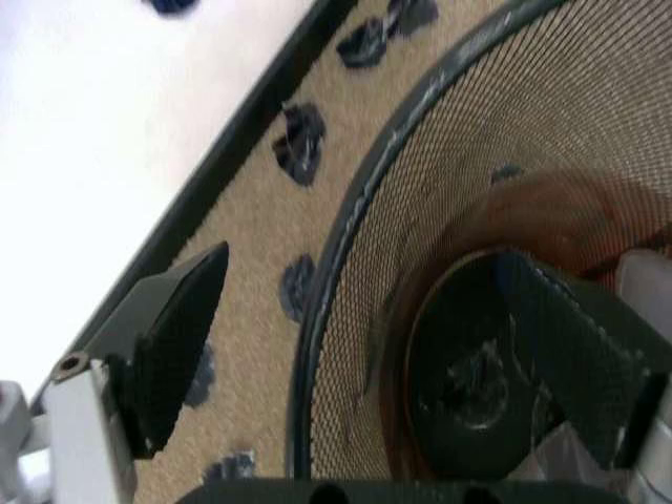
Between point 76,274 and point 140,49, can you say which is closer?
point 140,49

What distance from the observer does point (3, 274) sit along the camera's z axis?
0.28m

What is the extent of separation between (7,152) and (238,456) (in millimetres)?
291

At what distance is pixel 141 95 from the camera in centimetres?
28.7

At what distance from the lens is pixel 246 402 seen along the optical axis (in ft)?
1.26

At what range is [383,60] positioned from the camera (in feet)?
1.33

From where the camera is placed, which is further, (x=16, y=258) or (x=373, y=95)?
(x=373, y=95)

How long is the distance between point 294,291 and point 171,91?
195mm

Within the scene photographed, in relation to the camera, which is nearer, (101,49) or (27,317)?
(101,49)

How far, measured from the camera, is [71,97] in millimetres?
249

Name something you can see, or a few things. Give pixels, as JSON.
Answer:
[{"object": "trash bin", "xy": [347, 263]}]

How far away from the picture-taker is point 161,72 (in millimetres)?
289

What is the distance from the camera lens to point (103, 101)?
26.7 cm

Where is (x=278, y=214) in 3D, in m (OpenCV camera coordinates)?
(-0.068, -0.037, 0.408)

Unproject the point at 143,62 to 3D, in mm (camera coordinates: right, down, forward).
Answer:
(-157, -119, 274)

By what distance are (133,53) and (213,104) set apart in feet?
0.29

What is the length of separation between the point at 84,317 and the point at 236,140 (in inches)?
8.97

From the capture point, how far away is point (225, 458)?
1.246 ft
